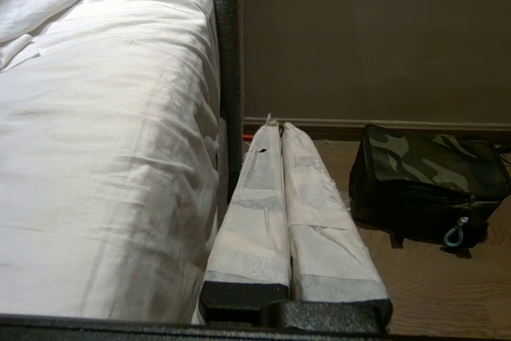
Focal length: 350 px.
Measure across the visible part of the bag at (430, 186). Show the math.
True size ≈ 26.3 cm
Edge pixels: (424, 240), (436, 135)
Apparent size = √((436 − 424)² + (240 − 135)²) = 106 px
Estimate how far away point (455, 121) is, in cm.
104.9
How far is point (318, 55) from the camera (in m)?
0.913
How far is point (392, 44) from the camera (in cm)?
88.4
